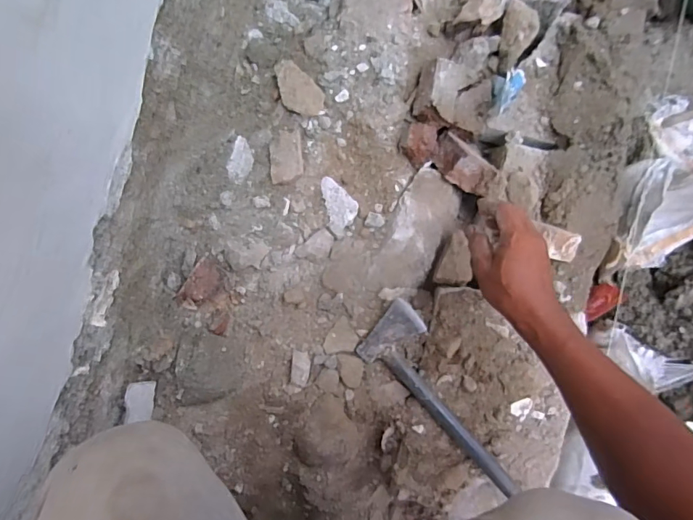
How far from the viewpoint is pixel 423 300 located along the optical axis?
24.92 inches

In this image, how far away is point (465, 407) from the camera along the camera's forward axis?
57.8 centimetres

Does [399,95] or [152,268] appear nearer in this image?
[152,268]

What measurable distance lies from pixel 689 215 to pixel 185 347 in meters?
0.70

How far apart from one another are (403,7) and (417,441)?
595 millimetres

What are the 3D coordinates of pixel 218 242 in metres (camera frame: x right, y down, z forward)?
(-0.178, -0.024, 0.613)

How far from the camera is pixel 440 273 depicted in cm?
62.0

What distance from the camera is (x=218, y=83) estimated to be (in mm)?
641

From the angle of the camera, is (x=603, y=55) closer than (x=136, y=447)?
No

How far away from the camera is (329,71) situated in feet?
2.13

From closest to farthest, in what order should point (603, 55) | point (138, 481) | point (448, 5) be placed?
point (138, 481)
point (603, 55)
point (448, 5)

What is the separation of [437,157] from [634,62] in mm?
284

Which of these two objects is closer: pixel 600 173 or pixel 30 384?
pixel 30 384

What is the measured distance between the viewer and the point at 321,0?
0.67m

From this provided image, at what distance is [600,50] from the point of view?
2.043 feet

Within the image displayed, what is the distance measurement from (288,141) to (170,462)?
0.43 m

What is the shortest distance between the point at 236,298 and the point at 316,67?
1.151 ft

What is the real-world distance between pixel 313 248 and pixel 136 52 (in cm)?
30.8

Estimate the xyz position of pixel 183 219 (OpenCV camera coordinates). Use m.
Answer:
(-0.224, -0.055, 0.606)

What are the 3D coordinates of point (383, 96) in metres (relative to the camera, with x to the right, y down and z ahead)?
(0.052, -0.236, 0.651)

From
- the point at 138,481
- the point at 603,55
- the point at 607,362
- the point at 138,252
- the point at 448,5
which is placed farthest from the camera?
the point at 448,5

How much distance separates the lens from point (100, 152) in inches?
16.74

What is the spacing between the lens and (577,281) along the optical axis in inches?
23.57
